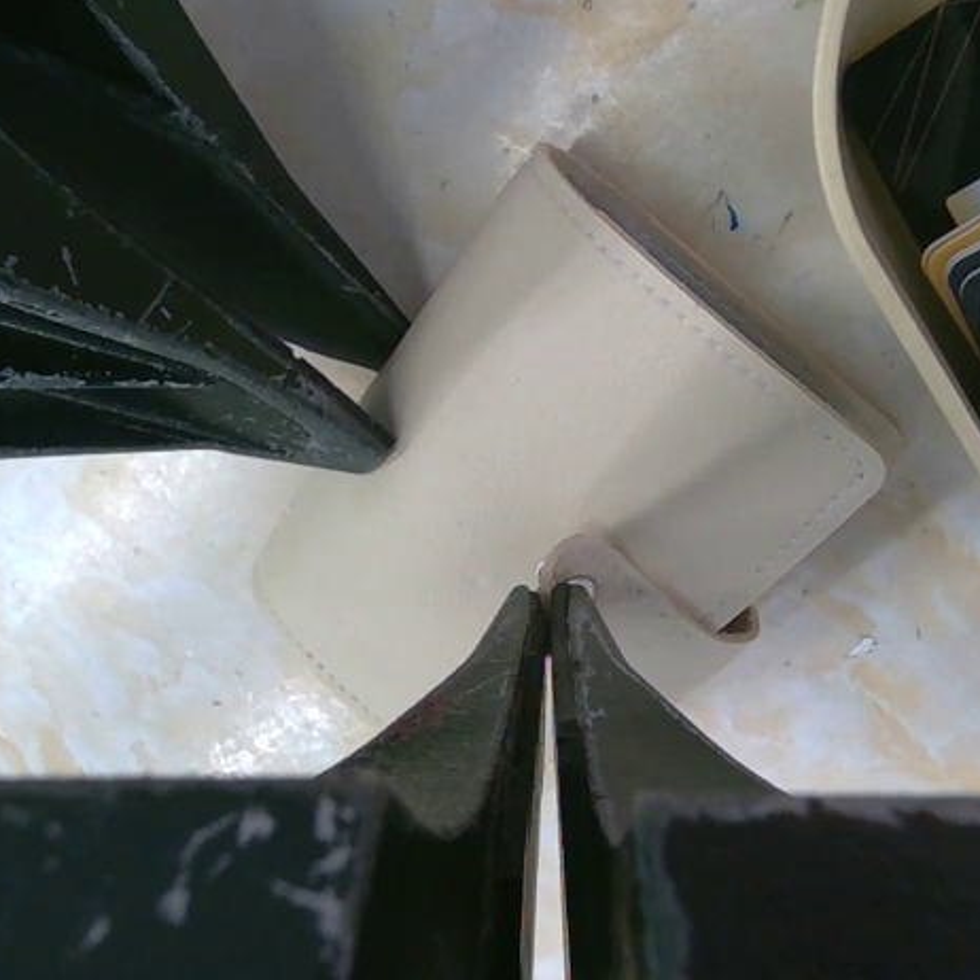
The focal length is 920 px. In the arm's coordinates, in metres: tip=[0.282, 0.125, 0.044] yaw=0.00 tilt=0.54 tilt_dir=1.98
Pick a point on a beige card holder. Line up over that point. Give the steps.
Beige card holder: pixel (584, 401)
Where the gripper would land: (592, 524)
Offset right in the image ~ 0.004 m
Offset up in the image ~ 0.033 m
Image right, in the arm's axes = (cos(yaw), sin(yaw)) = (cos(0.00), sin(0.00)) = (1.000, 0.000)
Image up, in the arm's axes = (-sin(yaw), cos(yaw)) = (0.000, 1.000)
Move = offset right * image right + offset up * image up = 0.004 * (1.000, 0.000) + 0.033 * (0.000, 1.000) = (0.004, 0.033) m
New position = tip + move = (0.282, 0.125) + (0.004, 0.033) = (0.286, 0.158) m
Length of the move = sqrt(0.004**2 + 0.033**2) = 0.033 m
Lined up to begin with (within 0.02 m)? 0.033 >= 0.02, so no
